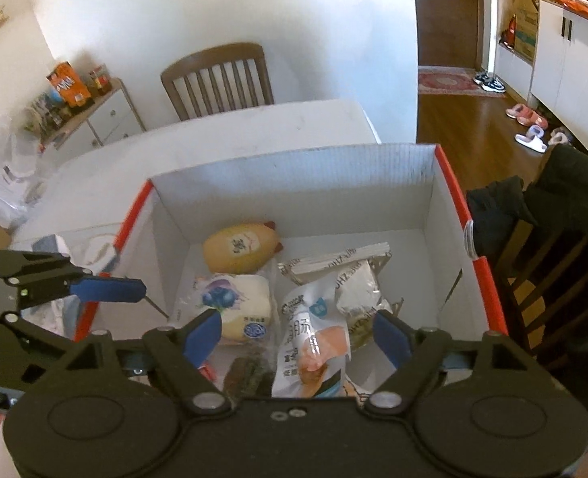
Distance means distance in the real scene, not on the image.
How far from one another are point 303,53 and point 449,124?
118.9cm

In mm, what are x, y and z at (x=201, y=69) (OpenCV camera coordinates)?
(-391, -708, 1072)

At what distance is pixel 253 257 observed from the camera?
0.281 metres

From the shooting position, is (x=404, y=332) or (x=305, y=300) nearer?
(x=404, y=332)

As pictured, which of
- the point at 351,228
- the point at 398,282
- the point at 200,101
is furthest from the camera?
the point at 200,101

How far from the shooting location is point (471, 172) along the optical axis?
1.381 meters

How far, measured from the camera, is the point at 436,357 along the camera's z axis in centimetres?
7.4

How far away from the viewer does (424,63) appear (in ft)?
7.413

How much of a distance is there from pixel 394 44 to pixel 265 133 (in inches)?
33.88

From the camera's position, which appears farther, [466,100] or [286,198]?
[466,100]

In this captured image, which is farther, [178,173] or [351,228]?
[351,228]

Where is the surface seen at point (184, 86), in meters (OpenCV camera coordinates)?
(-0.473, -0.660, 1.114)

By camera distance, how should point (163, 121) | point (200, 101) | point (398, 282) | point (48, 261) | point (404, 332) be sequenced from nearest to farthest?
1. point (404, 332)
2. point (48, 261)
3. point (398, 282)
4. point (200, 101)
5. point (163, 121)

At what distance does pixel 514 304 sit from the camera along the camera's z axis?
0.509 meters

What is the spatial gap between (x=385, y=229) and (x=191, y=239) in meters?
0.222

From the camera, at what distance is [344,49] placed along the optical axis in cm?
99.4

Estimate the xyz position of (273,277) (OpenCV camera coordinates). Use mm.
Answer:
(-21, 38, 297)

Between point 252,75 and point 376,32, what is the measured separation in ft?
1.716

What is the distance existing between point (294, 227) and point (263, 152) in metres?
0.193

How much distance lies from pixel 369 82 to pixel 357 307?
3.796 feet

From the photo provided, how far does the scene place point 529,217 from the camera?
409 mm

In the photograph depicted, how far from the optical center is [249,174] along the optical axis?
0.269m

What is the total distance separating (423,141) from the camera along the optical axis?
63.35 inches
